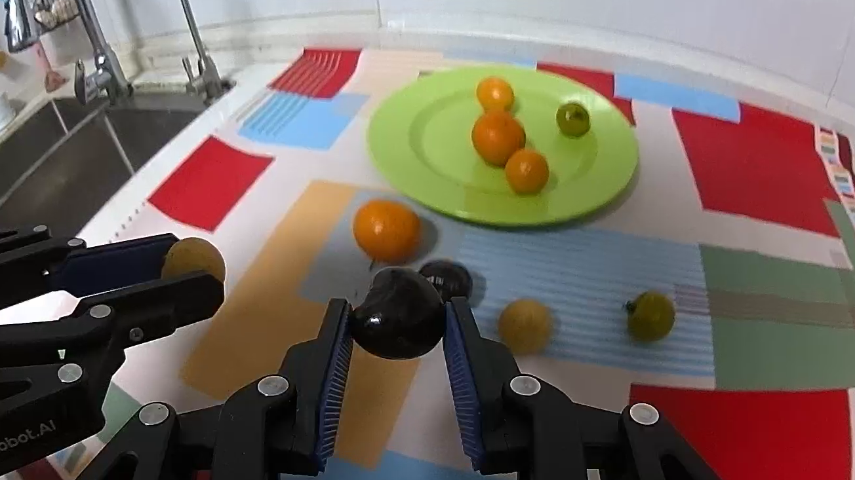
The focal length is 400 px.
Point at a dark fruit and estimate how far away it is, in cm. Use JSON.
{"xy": [400, 319], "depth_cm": 10.8}
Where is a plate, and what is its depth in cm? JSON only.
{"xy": [418, 139], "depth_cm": 32.9}
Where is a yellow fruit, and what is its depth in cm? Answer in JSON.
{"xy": [524, 325], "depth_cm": 18.1}
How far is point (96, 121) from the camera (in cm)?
56.7
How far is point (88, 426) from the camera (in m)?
0.060
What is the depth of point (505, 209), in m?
0.248
